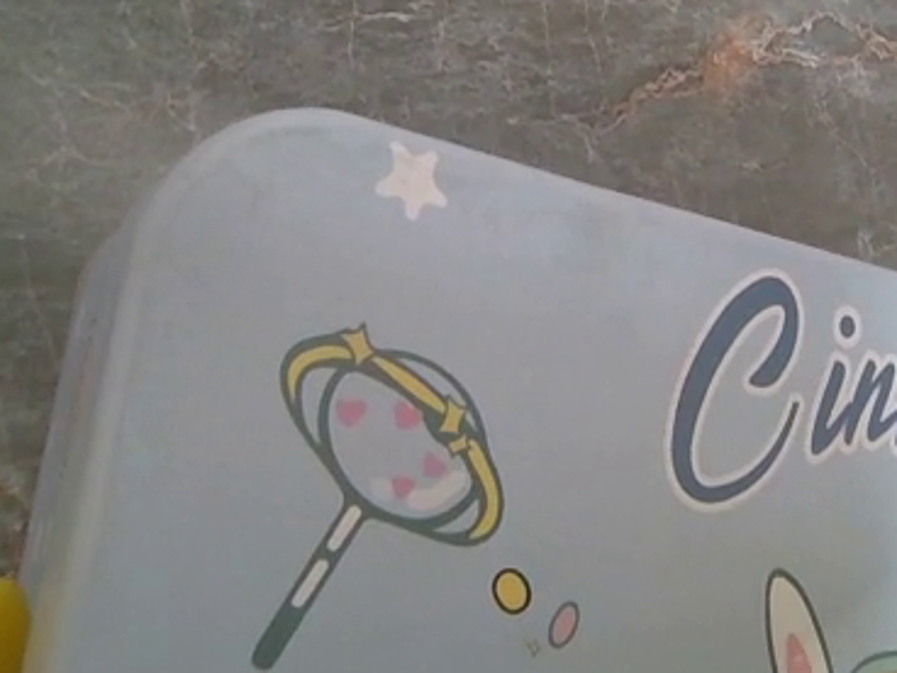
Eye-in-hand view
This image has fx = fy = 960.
Query: distance camera the pastel tin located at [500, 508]
I need it in inches. Leave out the unit.
Result: 3.7
Query: Which way and how far, horizontally and vertically, to line the fingers up with the pastel tin in inches? Leave out the unit. Use signs: + is right and up.
Result: -0.1, 0.4
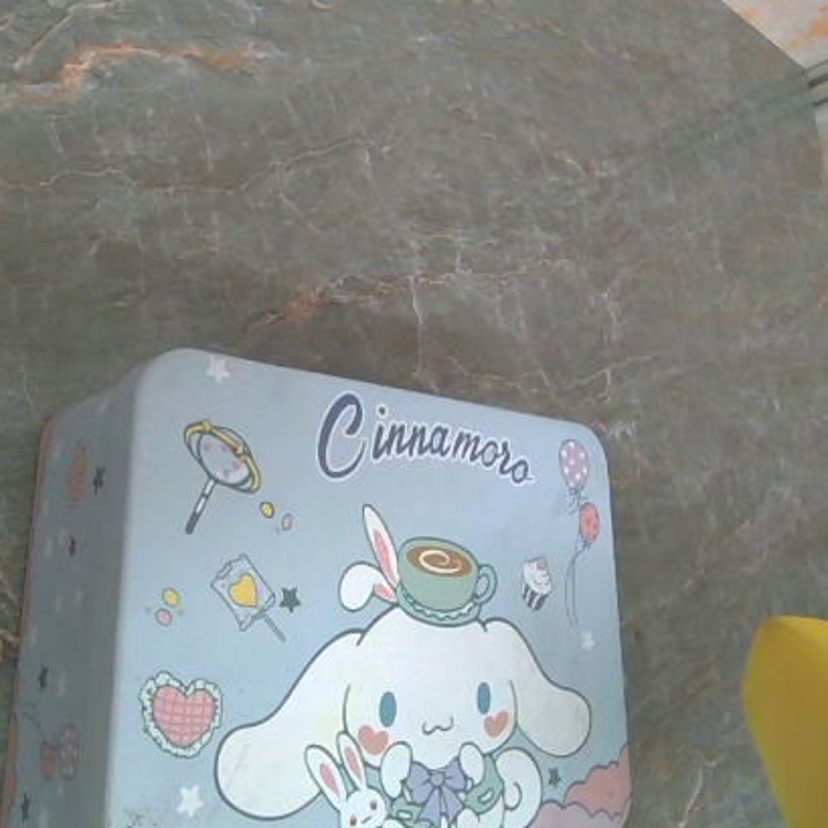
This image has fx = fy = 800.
Query: distance camera the pastel tin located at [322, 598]
I need it in inches. Leave out the unit.
Result: 7.6
